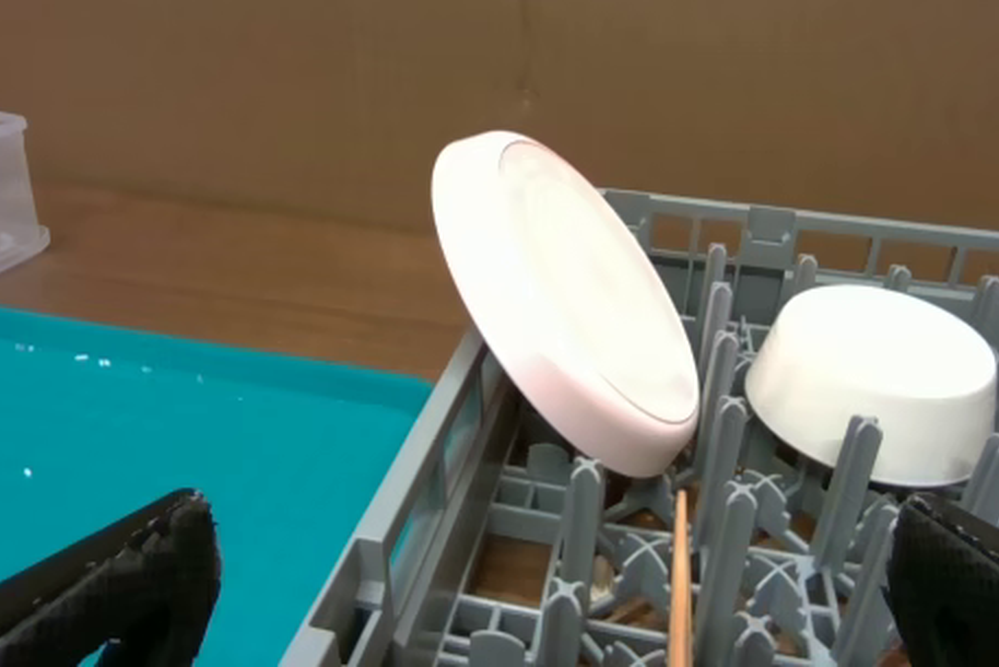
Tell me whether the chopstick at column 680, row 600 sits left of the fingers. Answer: no
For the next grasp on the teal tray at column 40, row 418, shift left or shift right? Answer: left
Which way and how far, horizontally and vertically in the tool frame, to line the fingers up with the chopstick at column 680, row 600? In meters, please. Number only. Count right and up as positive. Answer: (0.048, -0.153)
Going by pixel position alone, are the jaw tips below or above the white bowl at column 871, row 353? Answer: below
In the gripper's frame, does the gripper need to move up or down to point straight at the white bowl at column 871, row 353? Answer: down
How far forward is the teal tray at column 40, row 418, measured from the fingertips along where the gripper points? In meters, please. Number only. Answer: 0.245
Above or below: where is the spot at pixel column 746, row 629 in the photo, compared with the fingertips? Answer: below
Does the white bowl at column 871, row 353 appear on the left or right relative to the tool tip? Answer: right
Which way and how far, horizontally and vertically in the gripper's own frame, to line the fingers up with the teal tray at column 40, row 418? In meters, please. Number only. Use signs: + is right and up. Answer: (-0.284, -0.164)
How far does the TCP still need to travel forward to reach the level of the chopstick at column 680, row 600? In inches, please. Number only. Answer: 4.7
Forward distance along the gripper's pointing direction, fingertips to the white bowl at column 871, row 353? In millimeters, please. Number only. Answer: 197
